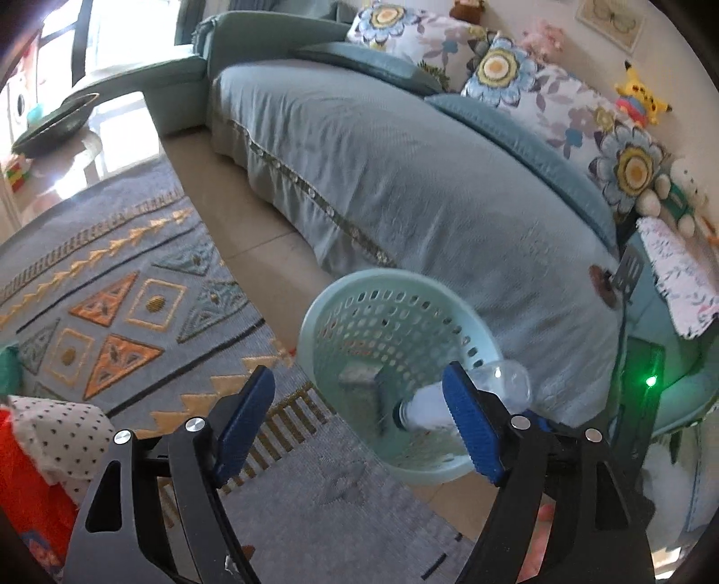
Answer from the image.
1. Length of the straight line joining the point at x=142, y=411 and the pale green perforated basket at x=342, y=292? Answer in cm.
24.5 centimeters.
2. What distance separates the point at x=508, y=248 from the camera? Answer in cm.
38.3 centimeters.
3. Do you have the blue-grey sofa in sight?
Yes.
